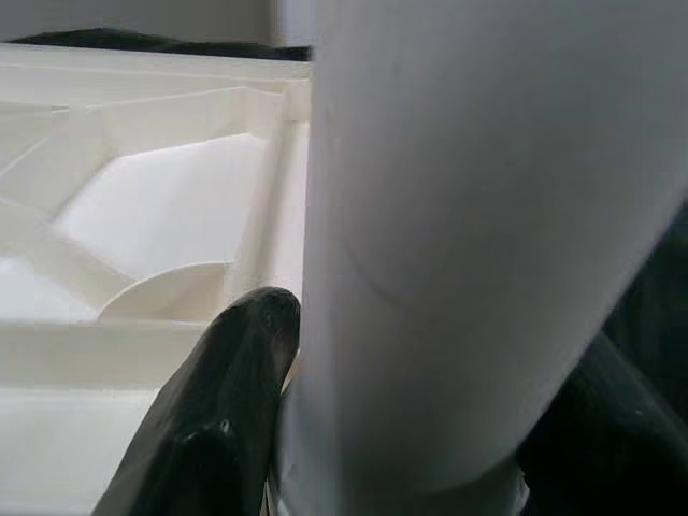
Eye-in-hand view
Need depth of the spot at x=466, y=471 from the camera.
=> Roughly 5.9 cm
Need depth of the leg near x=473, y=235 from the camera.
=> Roughly 5.5 cm
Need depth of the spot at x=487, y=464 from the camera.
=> Roughly 5.9 cm
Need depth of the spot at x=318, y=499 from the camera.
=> Roughly 6.3 cm
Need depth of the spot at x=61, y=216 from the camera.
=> Roughly 25.8 cm
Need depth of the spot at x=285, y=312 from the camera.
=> Roughly 8.0 cm
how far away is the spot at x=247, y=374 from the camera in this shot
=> Roughly 6.3 cm
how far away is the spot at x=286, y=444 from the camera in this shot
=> Roughly 6.5 cm
